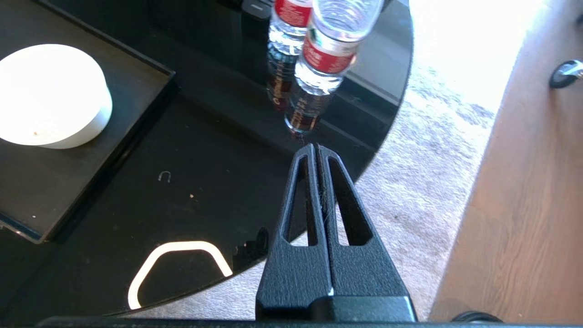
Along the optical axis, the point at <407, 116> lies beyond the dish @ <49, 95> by 59 cm.
